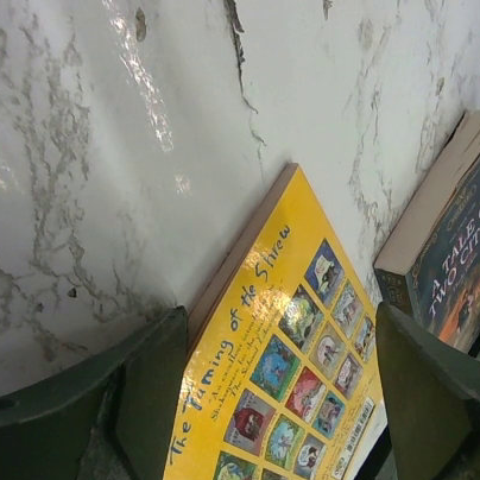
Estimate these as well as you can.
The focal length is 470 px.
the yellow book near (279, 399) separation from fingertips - 6.6 cm
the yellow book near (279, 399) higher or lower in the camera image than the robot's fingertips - lower
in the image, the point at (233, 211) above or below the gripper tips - above
